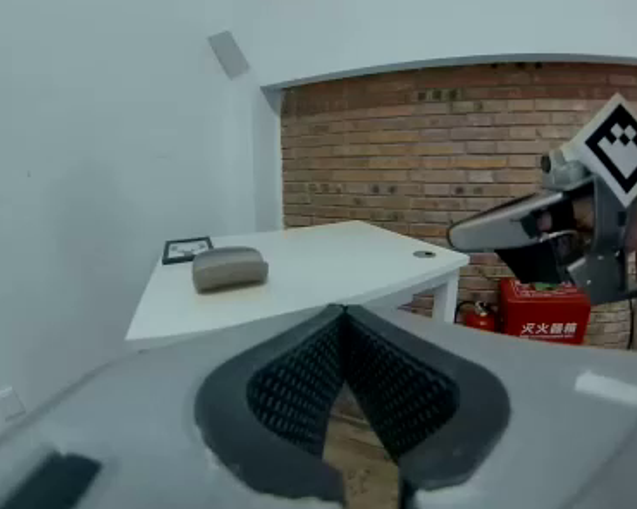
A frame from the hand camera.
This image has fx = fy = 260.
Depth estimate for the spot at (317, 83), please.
108 centimetres
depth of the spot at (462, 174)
94 centimetres
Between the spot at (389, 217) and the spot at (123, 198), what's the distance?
105 centimetres
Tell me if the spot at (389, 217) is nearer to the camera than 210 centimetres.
yes
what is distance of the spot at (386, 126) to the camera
101 centimetres
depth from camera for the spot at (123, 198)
78 centimetres
